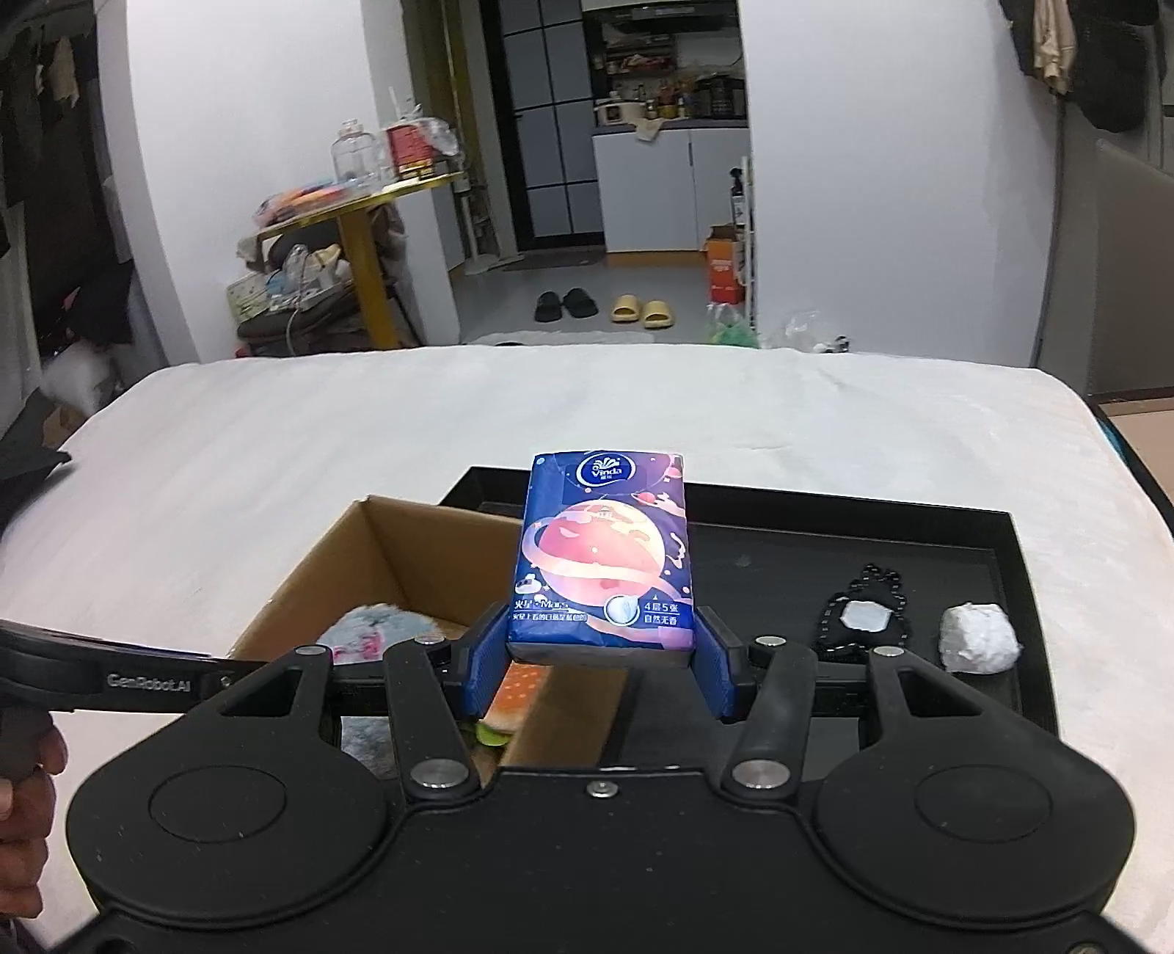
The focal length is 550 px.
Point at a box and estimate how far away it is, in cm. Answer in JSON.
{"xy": [442, 564], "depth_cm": 29.9}
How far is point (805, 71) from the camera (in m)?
1.037
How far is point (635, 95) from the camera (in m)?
2.384
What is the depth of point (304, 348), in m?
1.354
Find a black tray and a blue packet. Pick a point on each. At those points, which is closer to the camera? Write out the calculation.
Black tray: at (772, 555), depth ≈ 35.6 cm
Blue packet: at (601, 581), depth ≈ 13.2 cm
Depths: 13.2 < 35.6
Closer to the camera: blue packet
